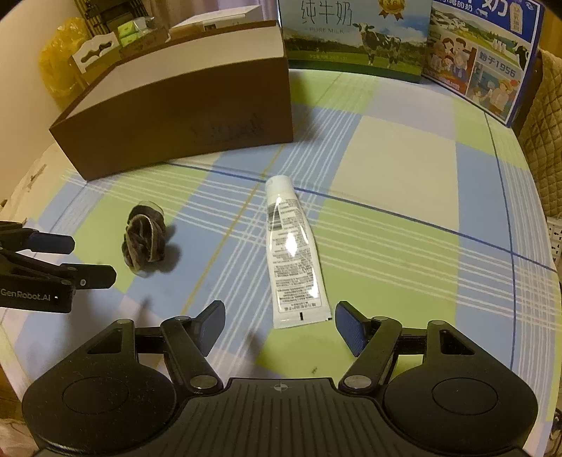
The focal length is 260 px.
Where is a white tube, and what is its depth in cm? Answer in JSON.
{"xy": [295, 275], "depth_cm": 21.3}
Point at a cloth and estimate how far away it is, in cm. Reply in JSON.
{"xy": [408, 192], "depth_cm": 25.9}
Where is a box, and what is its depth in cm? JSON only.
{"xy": [211, 91], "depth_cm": 24.5}
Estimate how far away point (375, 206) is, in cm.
25.4
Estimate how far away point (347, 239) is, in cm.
23.7
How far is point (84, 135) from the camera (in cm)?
26.1
